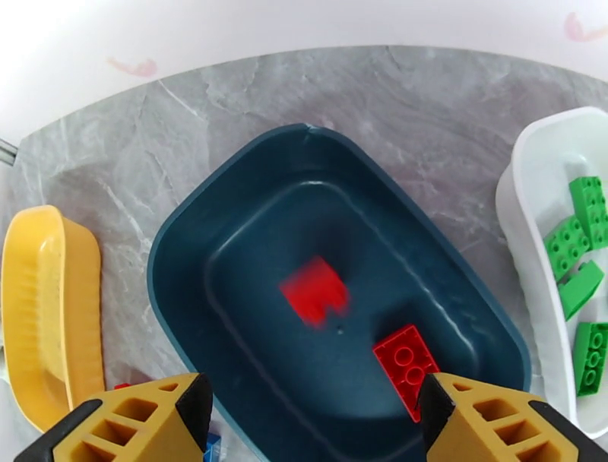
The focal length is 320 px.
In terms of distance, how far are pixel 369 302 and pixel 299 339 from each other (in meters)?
0.058

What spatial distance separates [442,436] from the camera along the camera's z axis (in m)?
0.071

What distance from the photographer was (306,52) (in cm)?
28.0

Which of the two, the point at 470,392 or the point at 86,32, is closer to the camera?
the point at 470,392

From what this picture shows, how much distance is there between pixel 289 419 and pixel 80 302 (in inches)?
8.22

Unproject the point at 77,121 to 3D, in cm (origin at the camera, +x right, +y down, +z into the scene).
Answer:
(-32.5, -15.5, 32.9)

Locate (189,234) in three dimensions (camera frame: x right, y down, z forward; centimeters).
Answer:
(-8.5, 0.1, 21.1)

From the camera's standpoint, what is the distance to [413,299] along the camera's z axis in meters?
0.217

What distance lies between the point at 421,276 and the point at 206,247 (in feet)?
0.521

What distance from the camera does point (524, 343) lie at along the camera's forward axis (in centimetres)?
14.3

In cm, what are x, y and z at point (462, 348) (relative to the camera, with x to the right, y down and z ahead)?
(10.9, 8.4, 20.3)

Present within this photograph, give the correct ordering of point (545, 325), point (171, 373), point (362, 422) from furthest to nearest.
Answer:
1. point (171, 373)
2. point (362, 422)
3. point (545, 325)

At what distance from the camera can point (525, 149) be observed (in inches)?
6.68

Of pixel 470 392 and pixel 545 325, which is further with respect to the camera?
pixel 545 325

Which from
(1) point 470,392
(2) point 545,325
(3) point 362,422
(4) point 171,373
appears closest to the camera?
(1) point 470,392

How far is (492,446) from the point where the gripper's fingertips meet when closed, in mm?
56

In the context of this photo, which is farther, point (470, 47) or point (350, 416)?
point (470, 47)

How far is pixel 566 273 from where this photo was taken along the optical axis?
0.185 m

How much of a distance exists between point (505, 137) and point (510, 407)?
24.4 centimetres

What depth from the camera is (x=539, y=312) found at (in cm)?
17.5

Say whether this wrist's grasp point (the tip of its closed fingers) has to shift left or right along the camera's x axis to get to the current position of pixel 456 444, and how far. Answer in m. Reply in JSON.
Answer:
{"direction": "right", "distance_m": 0.036}

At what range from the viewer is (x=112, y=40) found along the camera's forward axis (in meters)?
0.231

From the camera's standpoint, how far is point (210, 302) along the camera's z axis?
23.6cm

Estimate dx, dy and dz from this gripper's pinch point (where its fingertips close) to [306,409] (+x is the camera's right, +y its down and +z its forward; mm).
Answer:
(-6, 83, 124)

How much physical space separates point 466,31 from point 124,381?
0.473 m

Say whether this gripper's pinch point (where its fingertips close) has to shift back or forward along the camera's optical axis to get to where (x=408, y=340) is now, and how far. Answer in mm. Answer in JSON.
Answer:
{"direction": "forward", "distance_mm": 105}

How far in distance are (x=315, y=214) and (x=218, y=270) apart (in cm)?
8.7
